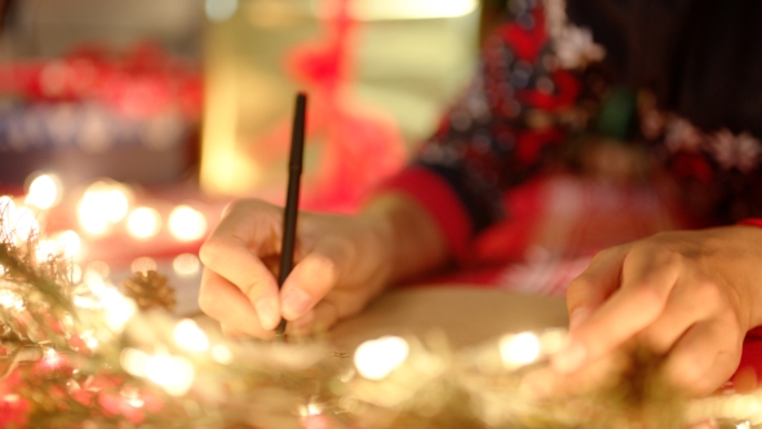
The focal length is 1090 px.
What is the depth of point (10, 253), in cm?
53.2
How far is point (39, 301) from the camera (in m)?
0.538
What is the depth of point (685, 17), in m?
0.768
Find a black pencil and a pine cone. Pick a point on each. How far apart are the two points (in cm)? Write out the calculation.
Black pencil: pixel (291, 191), depth ≈ 61.9 cm
Pine cone: pixel (150, 291), depth ≈ 60.4 cm
Gap in the image plane ≈ 9.5 cm
Depth gap = 61.9 - 60.4 = 1.5 cm
Straight-line distance = √(gap in the image plane² + depth gap²) = √(9.5² + 1.5²) = 9.6 cm
